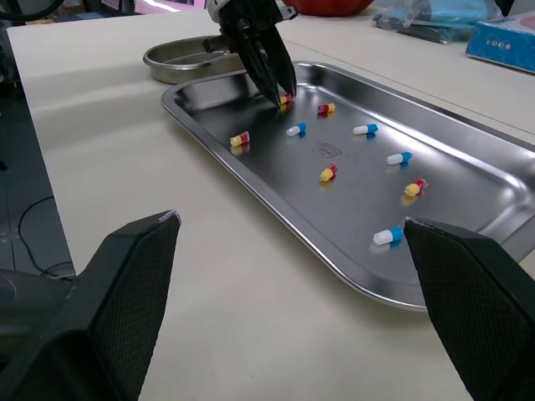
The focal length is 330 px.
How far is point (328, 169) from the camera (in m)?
0.25
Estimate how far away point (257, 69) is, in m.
0.34
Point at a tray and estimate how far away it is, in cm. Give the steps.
Location: (478, 170)
Edge pixels: (165, 107), (529, 251)
Span in the image = √((529 − 165)² + (251 − 107)²) = 391 px
Real span ≈ 28.7 cm
Depth = focal length × real span ÷ span in the image = 330 × 28.7 ÷ 391 = 24.2 cm
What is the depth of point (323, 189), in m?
0.25
